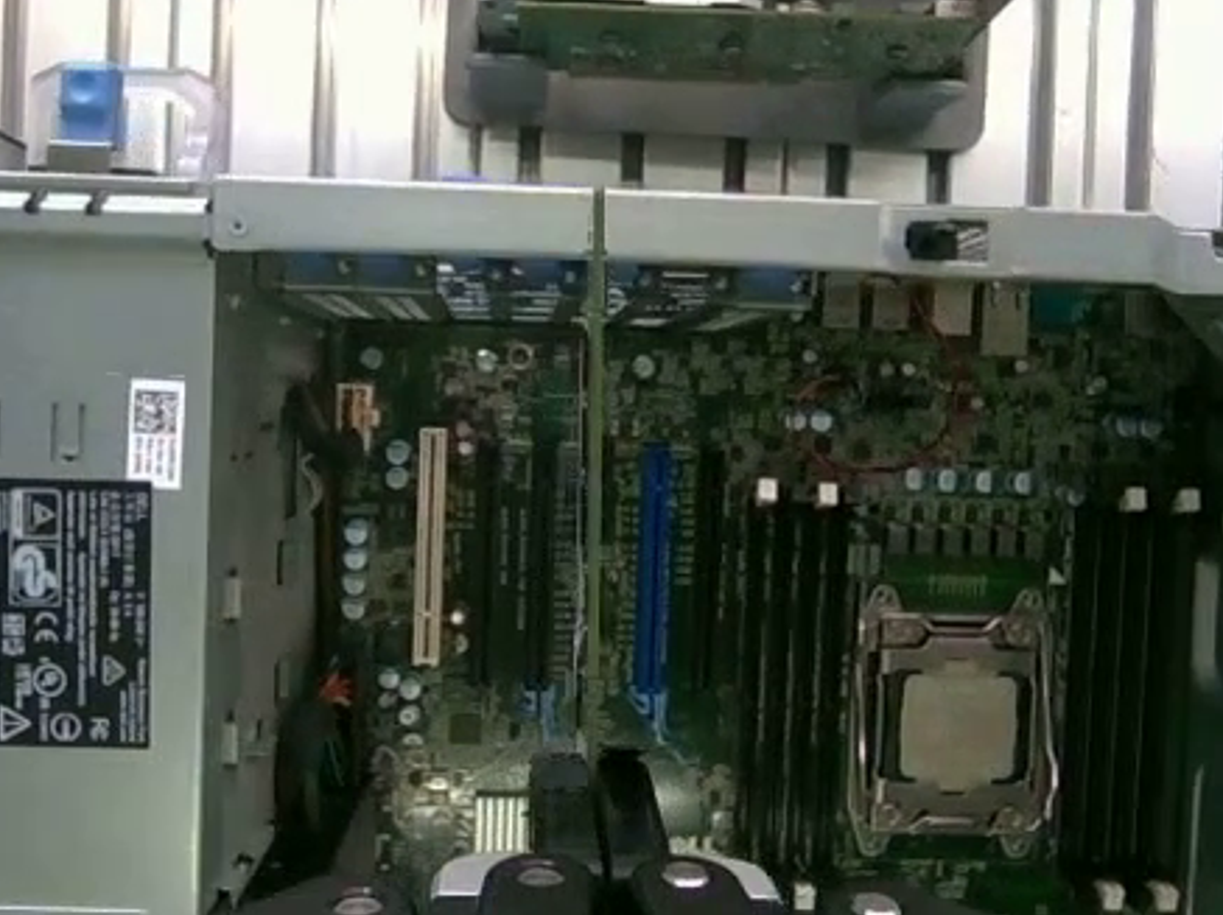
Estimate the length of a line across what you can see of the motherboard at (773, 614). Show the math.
Real size ≈ 32.0 cm
Endpoints: (329, 593), (1182, 635)
Apparent size = √((1182 - 329)² + (635 - 593)²) = 854 px
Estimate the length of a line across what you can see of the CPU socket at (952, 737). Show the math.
Real size ≈ 8.3 cm
Endpoints: (951, 834), (955, 613)
Apparent size = √((955 - 951)² + (834 - 613)²) = 221 px
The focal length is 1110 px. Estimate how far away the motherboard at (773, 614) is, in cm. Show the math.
Distance from the camera = focal length × real size / apparent size = 1110 × 32.0 / 854 = 41.6 cm
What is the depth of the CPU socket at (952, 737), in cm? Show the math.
Distance from the camera = focal length × real size / apparent size = 1110 × 8.3 / 221 = 41.7 cm
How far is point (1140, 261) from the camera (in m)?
0.260
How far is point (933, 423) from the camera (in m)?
0.411
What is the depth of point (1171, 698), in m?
0.413
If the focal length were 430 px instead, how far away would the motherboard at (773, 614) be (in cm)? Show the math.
Distance from the camera = focal length × real size / apparent size = 430 × 32.0 / 854 = 16.1 cm
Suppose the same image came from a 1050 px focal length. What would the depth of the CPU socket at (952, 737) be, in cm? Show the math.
Distance from the camera = focal length × real size / apparent size = 1050 × 8.3 / 221 = 39.4 cm
